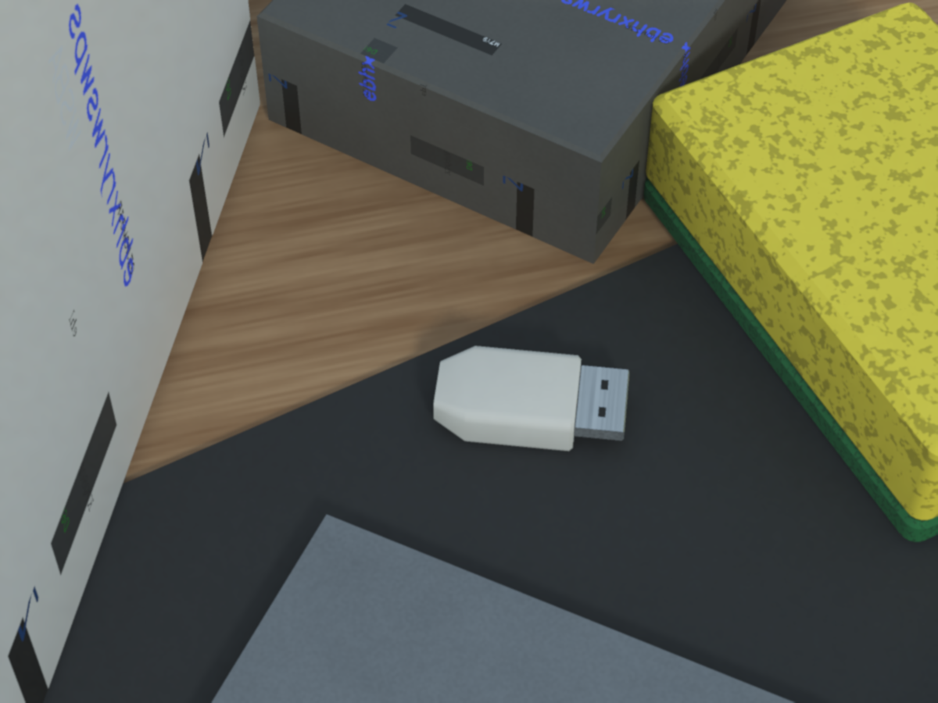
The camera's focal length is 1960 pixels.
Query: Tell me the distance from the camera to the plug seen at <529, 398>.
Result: around 35.1cm
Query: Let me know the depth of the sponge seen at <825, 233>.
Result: around 34.8cm
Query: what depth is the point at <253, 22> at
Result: around 42.6cm
